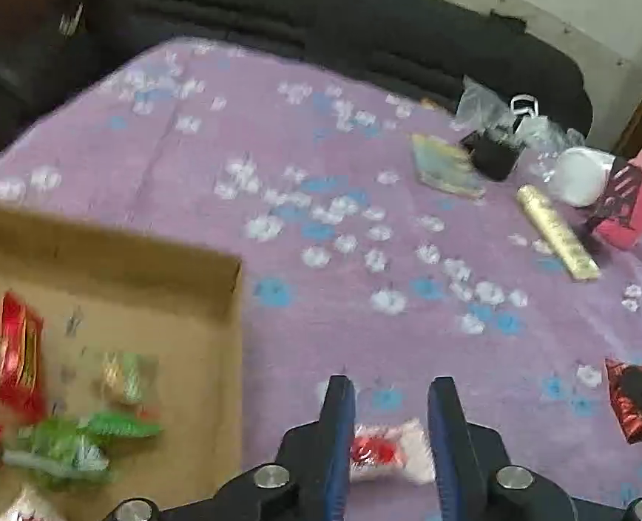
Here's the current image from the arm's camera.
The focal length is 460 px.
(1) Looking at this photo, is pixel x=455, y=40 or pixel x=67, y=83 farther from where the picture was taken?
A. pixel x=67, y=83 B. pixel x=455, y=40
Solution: B.
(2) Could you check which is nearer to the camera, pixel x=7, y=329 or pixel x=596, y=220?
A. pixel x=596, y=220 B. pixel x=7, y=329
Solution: B.
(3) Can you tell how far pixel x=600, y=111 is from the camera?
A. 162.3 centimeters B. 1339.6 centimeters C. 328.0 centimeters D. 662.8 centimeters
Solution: A.
